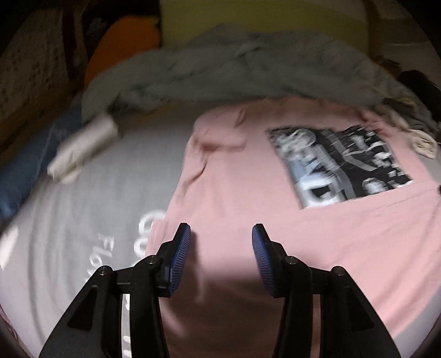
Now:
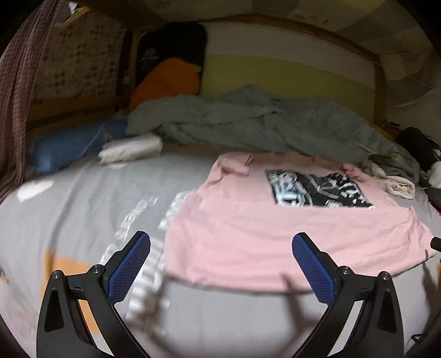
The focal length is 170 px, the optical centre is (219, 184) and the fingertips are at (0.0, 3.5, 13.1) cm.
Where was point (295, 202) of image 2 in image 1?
[328, 195]
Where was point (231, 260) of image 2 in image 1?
out of view
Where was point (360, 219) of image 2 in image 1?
[408, 212]
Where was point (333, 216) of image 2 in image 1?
[382, 216]
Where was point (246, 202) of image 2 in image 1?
[253, 216]
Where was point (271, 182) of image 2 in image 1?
[281, 153]
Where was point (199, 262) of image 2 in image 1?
out of view
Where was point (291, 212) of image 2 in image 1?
[331, 225]
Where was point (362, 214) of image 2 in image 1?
[408, 201]
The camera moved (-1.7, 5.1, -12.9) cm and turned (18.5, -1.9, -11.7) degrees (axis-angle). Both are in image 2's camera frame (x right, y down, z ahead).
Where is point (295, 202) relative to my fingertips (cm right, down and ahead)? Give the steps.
Same point in image 1: (328, 195)
Lens distortion: significant, but it mostly cancels in the depth
Corrected for the turn = (328, 195) rotated by (-18.5, 1.9, 11.7) degrees = (337, 280)
Shift in y = 280 − 202 = 78 px
Pixels from centre = 280 − 184 = 96 px
Depth = (focal length × move down − pixels from centre × move ahead) ÷ shift = (170 × 5.1 − 96 × (-12.9)) ÷ 78 = (867 − (-1238.4)) ÷ 78 = 2105.4 ÷ 78 = 27.0 cm
Right of the camera ≈ 13.1 cm
Down from the camera ≈ 3.2 cm
From the fingertips = (right, down, depth) − fingertips = (13.1, 3.2, 27.0) − (0.0, 3.5, 13.1) = (13.1, -0.3, 13.9) cm
Would the fingertips close on that exact spot? no
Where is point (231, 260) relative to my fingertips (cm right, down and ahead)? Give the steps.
Same point in image 1: out of view, so can't triangulate
Depth by eye ≈ 15.4 cm
Right of the camera ≈ 1.2 cm
Down from the camera ≈ 7.4 cm
From the fingertips = (right, down, depth) − fingertips = (1.2, 7.4, 15.4) − (0.0, 3.5, 13.1) = (1.2, 3.9, 2.3) cm
Would the fingertips close on that exact spot? no
